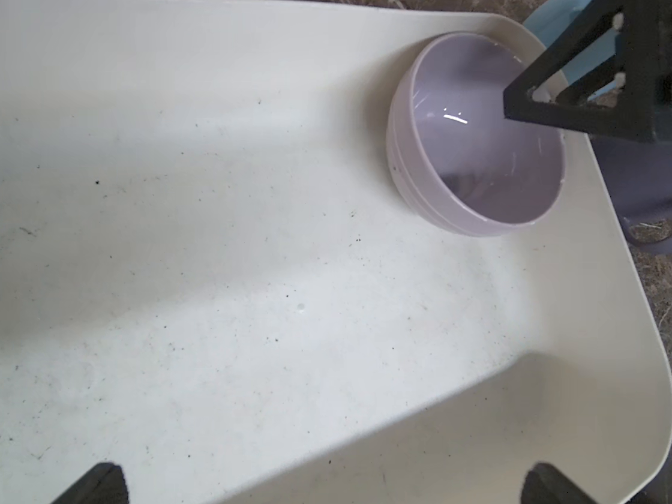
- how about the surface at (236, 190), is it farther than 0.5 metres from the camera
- No
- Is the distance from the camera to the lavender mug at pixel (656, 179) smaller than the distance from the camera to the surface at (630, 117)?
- No
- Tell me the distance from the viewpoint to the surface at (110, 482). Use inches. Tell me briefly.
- The depth of the surface at (110, 482) is 3.4 inches.
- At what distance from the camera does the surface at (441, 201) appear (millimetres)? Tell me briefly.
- In this image, the depth of the surface at (441, 201) is roughly 220 millimetres.
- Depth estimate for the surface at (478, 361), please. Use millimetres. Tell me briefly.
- Looking through the camera, the surface at (478, 361) is about 276 millimetres away.
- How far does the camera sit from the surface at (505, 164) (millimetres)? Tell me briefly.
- The camera sees the surface at (505, 164) at a depth of 272 millimetres.
